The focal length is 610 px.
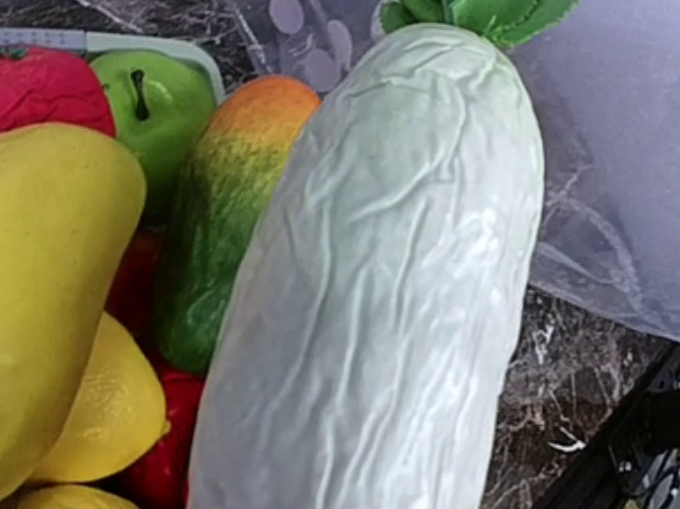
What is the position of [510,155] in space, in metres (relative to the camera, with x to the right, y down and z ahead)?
(0.027, -0.016, 0.093)

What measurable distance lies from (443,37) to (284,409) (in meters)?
0.067

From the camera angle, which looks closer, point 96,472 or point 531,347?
point 96,472

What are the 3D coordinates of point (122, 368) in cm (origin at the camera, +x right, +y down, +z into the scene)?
(-6.6, 3.4, 17.3)

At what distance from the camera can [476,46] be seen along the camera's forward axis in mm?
100

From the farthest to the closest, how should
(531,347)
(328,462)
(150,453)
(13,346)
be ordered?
(531,347), (150,453), (13,346), (328,462)

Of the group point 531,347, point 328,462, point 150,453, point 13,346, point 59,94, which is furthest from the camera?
point 531,347

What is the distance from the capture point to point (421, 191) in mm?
87

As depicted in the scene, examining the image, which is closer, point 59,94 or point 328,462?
point 328,462

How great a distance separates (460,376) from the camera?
8.3 cm

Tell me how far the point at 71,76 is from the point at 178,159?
0.069 m

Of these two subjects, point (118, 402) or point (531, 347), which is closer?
point (118, 402)

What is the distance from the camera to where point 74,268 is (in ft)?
0.403

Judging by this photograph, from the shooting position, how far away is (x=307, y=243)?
8.6 centimetres

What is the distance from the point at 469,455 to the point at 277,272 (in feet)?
0.127

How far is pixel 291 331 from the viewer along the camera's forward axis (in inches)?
3.25

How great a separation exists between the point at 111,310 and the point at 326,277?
15.7 centimetres

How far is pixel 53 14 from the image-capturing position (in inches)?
12.83

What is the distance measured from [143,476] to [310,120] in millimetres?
158

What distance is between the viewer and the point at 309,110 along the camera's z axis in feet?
0.723

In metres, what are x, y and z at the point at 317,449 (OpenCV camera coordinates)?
(-0.003, 0.026, 0.077)

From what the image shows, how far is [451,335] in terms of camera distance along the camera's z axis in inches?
3.27

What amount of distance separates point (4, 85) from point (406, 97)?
0.415 ft
